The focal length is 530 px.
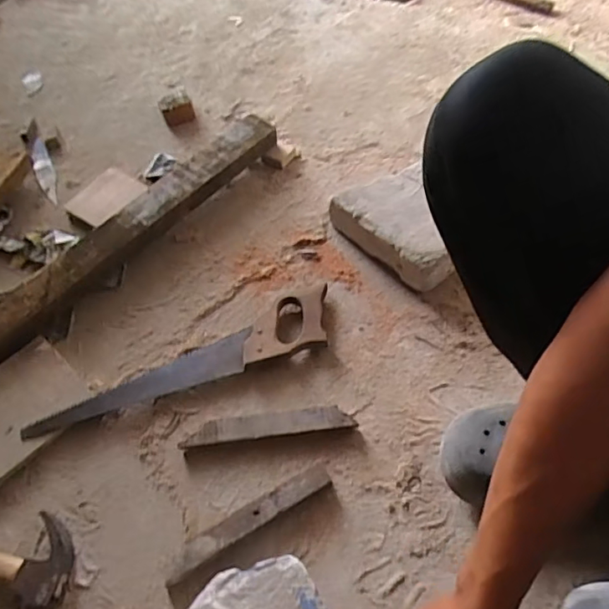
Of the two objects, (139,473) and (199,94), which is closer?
(139,473)

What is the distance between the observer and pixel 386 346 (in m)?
0.710

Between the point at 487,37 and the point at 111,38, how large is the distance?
80.6 cm

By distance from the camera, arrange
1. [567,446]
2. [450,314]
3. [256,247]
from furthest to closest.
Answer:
[256,247] > [450,314] > [567,446]

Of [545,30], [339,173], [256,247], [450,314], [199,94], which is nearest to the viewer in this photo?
[450,314]

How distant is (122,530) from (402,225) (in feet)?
1.726

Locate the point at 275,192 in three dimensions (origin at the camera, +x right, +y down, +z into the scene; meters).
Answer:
(-0.048, -0.188, 0.882)

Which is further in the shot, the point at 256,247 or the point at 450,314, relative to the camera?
the point at 256,247

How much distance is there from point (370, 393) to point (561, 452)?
356mm

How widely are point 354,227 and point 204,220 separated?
0.255m

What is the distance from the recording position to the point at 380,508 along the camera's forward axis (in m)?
0.600

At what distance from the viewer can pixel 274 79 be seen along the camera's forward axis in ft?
3.454

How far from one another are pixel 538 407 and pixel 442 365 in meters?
0.365

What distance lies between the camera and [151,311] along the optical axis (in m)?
0.769

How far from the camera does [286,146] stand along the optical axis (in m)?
0.930

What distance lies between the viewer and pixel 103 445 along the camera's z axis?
0.662 m

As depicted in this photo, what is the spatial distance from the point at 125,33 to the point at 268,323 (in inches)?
33.70

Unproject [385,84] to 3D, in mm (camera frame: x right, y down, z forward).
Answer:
(158, -432, 1030)

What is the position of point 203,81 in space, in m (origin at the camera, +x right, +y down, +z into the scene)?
(-0.202, -0.447, 1.052)

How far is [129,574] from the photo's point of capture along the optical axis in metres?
0.581

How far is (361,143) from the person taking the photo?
0.928 m

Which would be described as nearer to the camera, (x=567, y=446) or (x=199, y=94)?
(x=567, y=446)

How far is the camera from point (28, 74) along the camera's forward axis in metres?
1.098
